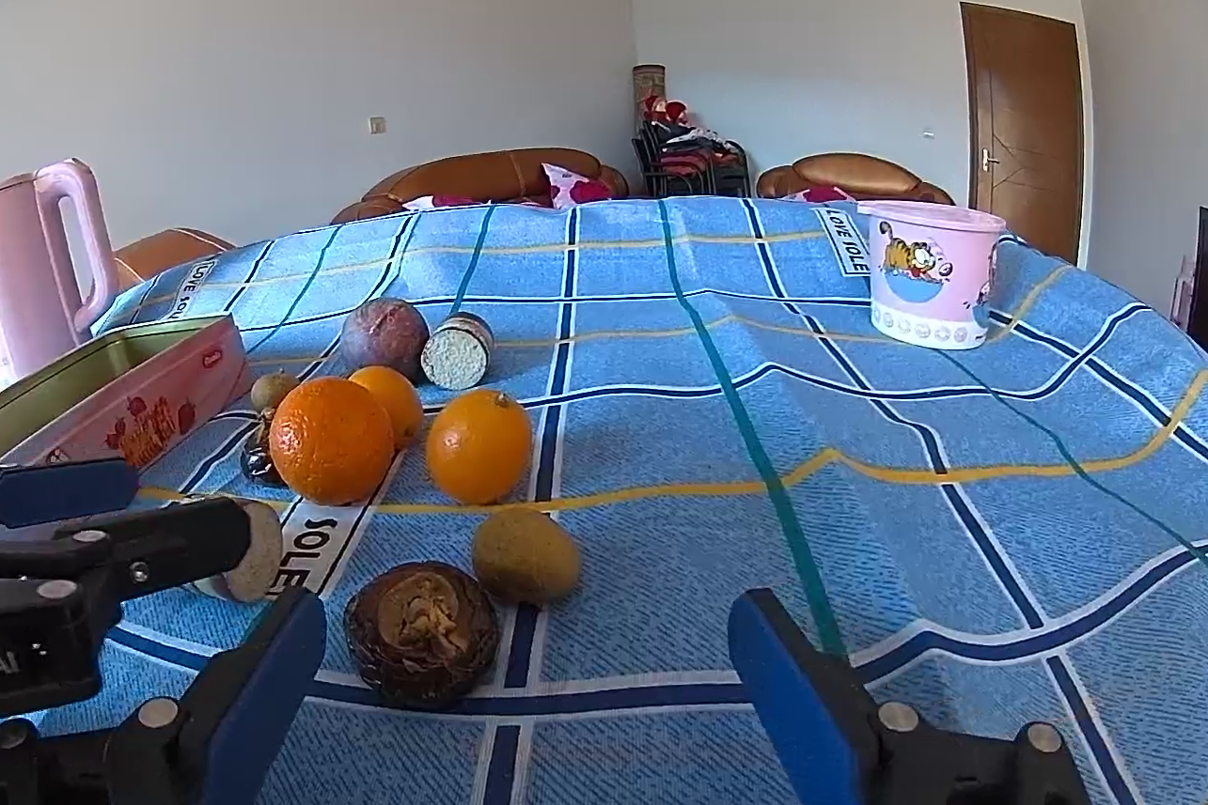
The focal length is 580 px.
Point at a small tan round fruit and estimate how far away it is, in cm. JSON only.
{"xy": [525, 558], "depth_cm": 14.6}
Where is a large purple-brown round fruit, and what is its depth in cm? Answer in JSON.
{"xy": [384, 333], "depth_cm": 27.5}
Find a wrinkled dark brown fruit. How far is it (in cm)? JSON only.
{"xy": [420, 630], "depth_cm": 11.9}
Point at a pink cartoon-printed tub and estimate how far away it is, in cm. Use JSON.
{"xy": [932, 253], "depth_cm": 26.2}
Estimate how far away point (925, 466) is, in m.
0.176
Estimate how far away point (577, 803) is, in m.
0.098
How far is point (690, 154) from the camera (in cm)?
348.2
